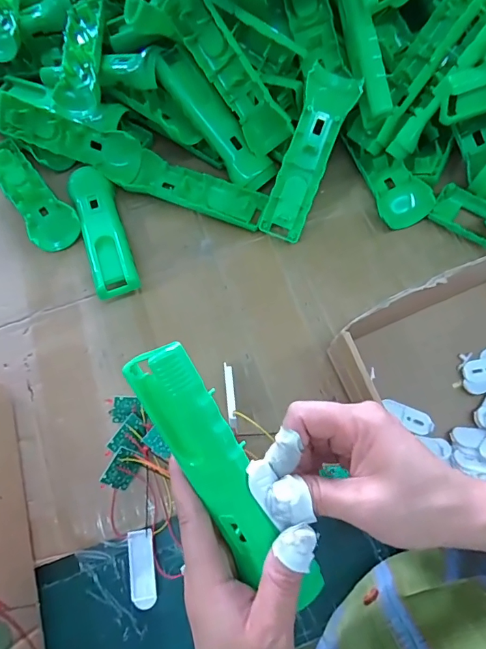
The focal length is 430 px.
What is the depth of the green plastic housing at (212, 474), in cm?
23.2
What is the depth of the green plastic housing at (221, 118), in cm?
44.4
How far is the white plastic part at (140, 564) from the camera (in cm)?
35.5
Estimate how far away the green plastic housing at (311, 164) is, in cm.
42.5
